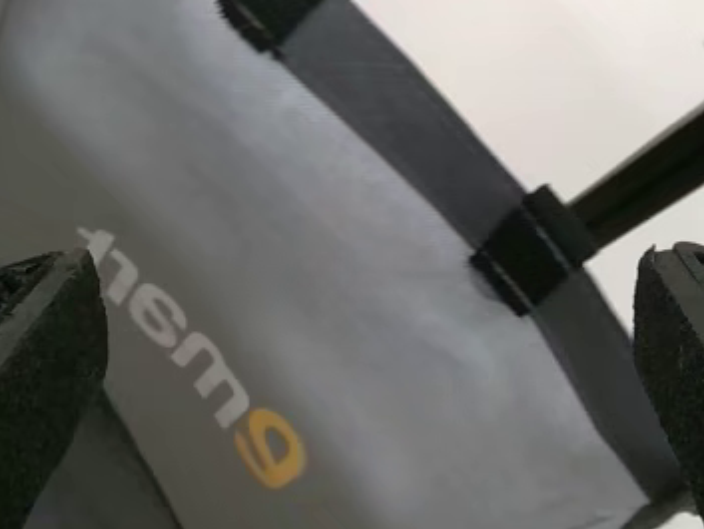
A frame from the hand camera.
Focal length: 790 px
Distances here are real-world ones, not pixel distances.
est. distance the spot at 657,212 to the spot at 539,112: 11.0 centimeters
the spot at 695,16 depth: 44.8 centimeters
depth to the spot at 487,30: 55.1 centimeters
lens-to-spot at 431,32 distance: 58.4 centimeters
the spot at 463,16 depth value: 55.9 centimeters
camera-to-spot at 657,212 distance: 52.2 centimeters
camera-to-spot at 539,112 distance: 55.3 centimeters
